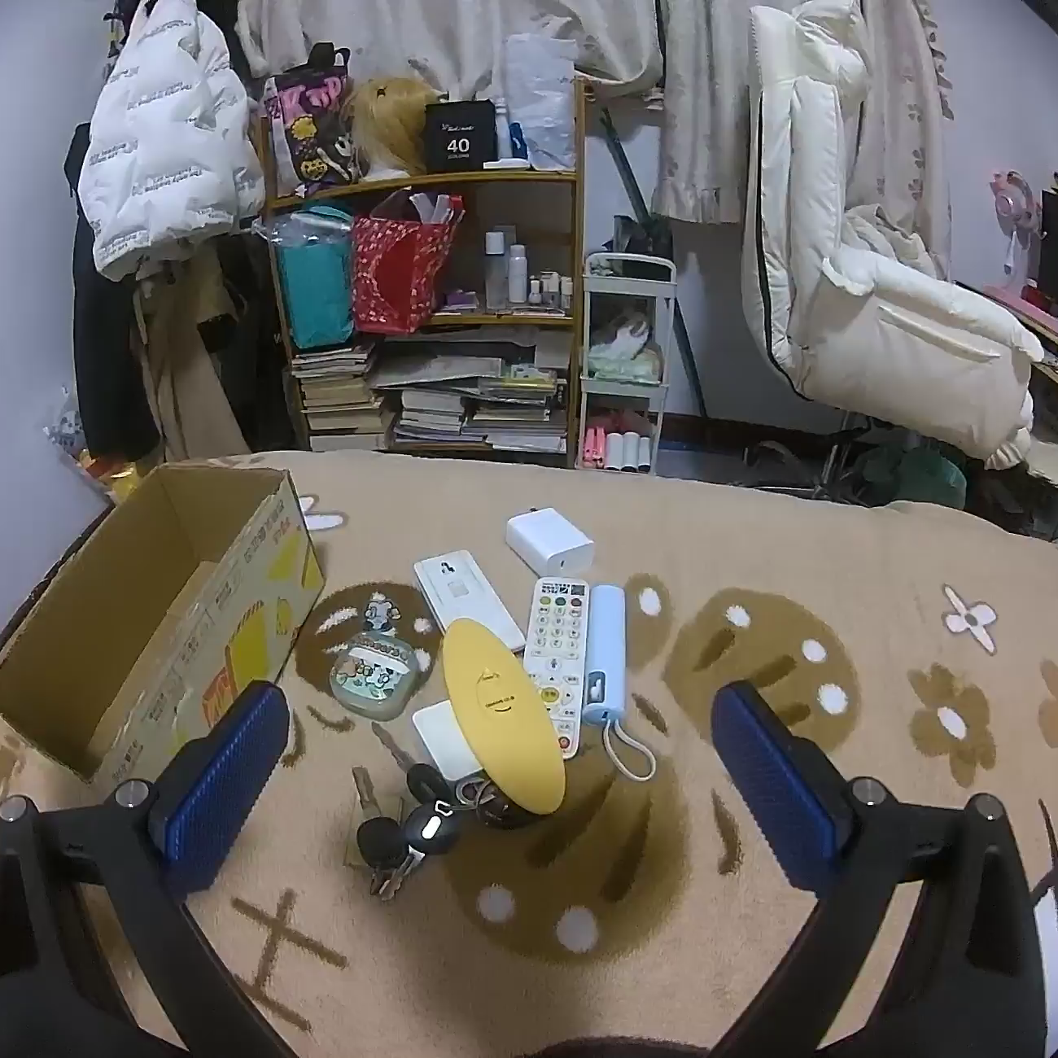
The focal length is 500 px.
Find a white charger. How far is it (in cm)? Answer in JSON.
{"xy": [549, 540], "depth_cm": 40.6}
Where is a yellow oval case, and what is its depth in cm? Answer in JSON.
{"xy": [501, 717], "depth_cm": 28.3}
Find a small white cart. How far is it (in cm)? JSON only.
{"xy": [624, 366], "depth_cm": 101.8}
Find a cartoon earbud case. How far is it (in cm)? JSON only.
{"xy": [366, 671], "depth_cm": 31.0}
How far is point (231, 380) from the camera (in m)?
1.071
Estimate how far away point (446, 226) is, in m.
0.832
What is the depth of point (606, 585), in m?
0.368
